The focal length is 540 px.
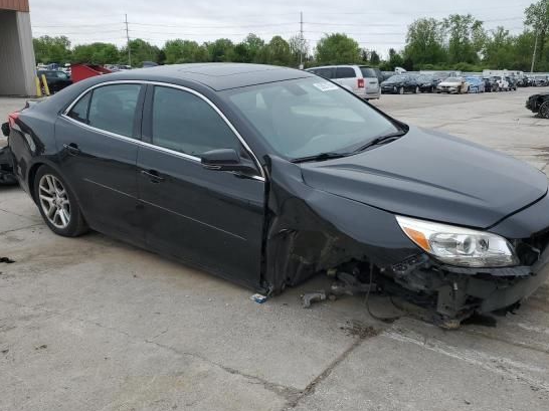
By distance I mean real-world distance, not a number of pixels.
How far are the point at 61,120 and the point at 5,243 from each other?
51.8 inches

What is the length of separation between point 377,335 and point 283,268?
742 mm

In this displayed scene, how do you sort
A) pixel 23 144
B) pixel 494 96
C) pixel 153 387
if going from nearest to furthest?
pixel 153 387, pixel 23 144, pixel 494 96

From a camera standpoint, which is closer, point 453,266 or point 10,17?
point 453,266

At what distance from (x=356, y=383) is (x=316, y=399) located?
25cm

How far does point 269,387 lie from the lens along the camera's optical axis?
111 inches

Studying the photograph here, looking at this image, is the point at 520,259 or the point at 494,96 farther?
the point at 494,96

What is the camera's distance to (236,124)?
3688 mm

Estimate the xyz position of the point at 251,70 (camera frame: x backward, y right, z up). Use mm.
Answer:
(-4507, -187, 1116)

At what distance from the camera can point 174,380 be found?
291cm

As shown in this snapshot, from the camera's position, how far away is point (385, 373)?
2897 millimetres

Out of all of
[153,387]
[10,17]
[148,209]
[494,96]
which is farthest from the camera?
[494,96]

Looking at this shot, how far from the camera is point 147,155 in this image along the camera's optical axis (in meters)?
4.10

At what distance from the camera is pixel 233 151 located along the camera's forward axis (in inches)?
139

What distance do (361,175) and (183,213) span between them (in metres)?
1.37

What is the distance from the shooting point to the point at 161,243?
4.19 metres

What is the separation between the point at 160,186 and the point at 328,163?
131 centimetres

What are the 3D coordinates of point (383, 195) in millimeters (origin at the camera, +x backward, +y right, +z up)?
(-3097, 628, 58)

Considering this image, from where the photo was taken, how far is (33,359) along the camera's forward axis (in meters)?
3.15

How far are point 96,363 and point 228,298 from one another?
1.04 metres

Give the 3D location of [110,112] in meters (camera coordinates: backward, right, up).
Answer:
(-4.55, -1.37, 0.78)

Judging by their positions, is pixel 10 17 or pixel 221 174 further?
pixel 10 17

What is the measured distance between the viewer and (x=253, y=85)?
413 cm
